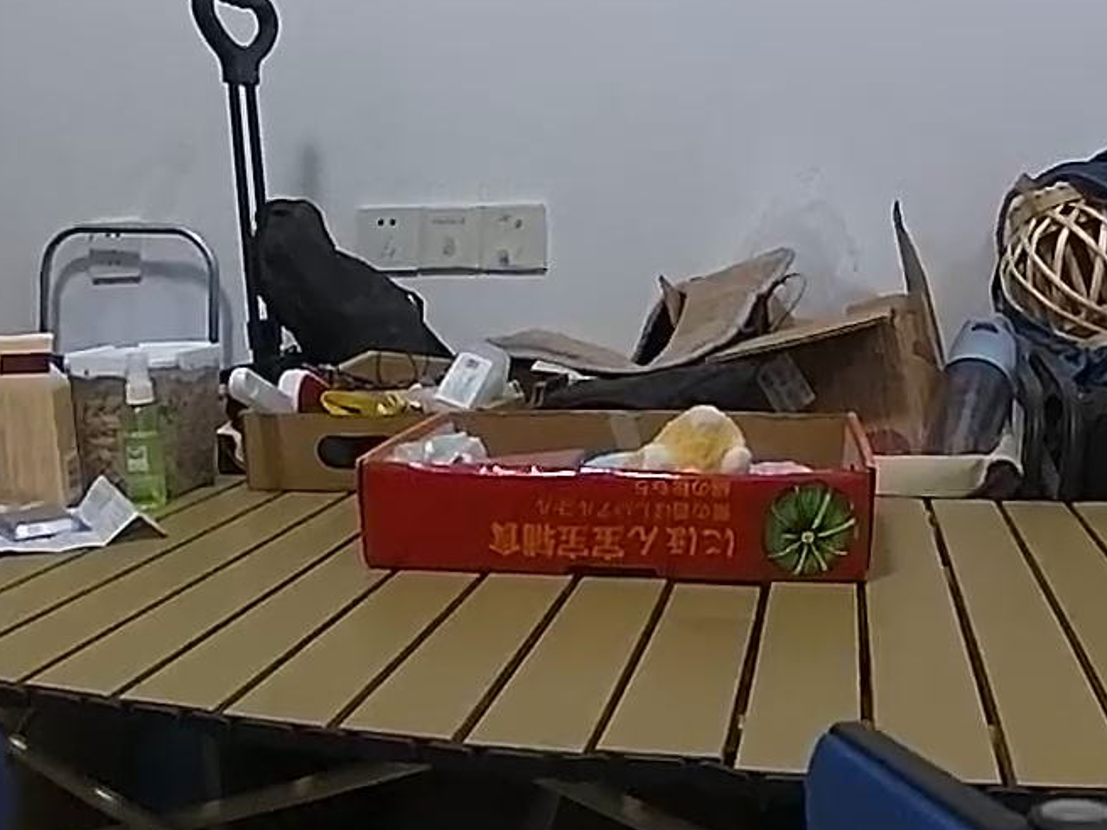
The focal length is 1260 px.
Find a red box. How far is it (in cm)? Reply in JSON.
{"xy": [613, 527], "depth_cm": 76.2}
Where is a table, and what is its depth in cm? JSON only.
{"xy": [626, 655], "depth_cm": 63.7}
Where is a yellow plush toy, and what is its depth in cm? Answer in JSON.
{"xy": [691, 436], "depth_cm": 78.1}
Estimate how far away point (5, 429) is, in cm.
101.8
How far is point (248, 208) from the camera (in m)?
1.442
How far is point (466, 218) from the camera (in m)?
1.613
